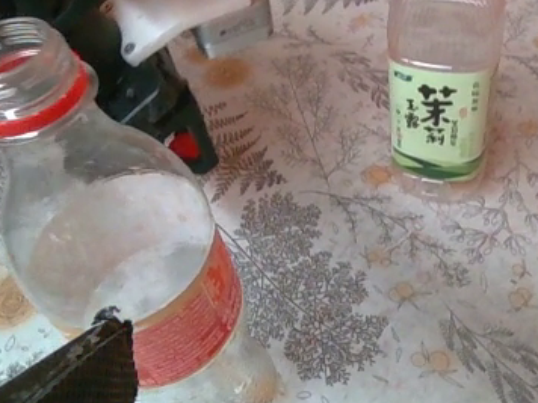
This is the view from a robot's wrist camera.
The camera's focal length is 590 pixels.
<question>On which side of the tall bottle near [446, 35], right or left as the camera sees it, should a brace go so it doesn't tip when the gripper pushes it sideways?</question>
<answer>right</answer>
<question>Which side of centre would the tall bottle near [446, 35] appear on in a copy of this photo wrongly mirrored left-to-right twice, left or right?</question>
<answer>right</answer>
